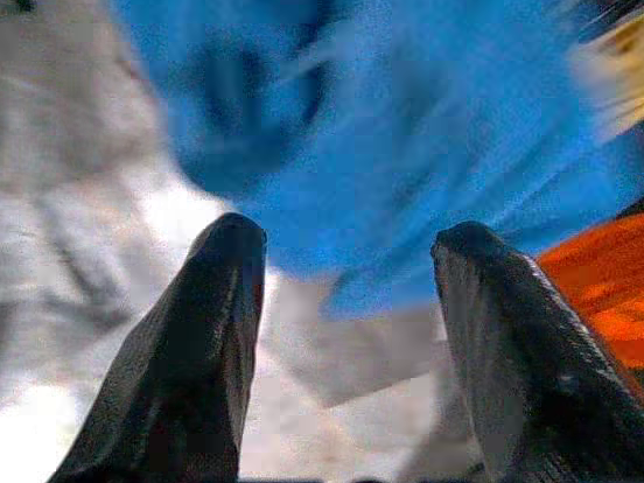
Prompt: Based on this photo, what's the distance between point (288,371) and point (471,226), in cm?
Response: 82.5 cm

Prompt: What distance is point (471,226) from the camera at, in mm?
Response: 98 mm

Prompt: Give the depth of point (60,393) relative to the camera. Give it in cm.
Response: 68.1 cm

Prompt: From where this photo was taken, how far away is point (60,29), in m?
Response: 0.881 m

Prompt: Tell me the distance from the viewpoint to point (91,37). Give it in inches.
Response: 35.6 in

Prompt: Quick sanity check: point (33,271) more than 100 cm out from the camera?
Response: no

